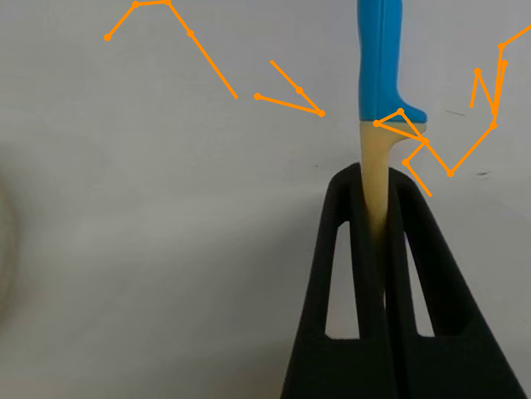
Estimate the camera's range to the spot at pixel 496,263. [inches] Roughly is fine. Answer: Approximately 6 inches.
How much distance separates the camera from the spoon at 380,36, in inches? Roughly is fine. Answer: Approximately 4 inches.
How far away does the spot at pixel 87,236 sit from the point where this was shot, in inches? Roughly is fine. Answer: Approximately 5 inches.
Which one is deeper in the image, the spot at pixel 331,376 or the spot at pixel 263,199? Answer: The spot at pixel 263,199.
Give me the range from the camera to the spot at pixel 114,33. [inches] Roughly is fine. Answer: Approximately 6 inches.
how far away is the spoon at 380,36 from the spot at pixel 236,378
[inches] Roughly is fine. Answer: Approximately 4 inches.
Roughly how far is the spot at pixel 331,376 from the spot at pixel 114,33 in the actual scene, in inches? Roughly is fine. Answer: Approximately 4 inches.
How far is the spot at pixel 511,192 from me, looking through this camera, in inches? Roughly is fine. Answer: Approximately 6 inches.
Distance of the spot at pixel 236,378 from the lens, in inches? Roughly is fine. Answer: Approximately 5 inches.
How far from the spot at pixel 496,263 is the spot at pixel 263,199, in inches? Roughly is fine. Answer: Approximately 3 inches.
